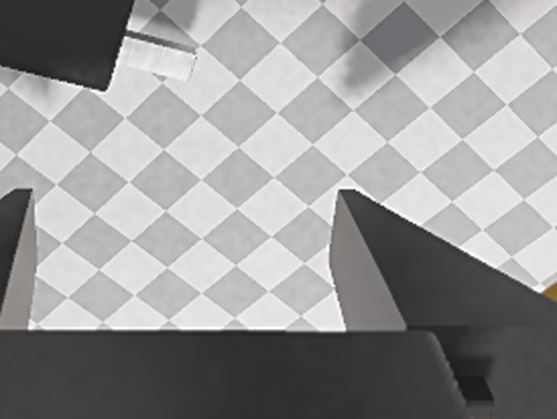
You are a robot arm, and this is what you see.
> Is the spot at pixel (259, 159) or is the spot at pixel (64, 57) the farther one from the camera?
spot at pixel (259, 159)
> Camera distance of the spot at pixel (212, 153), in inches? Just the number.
8.0
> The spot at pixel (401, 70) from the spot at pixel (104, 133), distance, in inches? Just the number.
2.7
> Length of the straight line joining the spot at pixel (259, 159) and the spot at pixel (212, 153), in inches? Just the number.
0.5
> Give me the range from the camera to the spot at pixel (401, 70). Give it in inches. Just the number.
7.8
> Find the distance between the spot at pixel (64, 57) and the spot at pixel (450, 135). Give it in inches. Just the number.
3.8
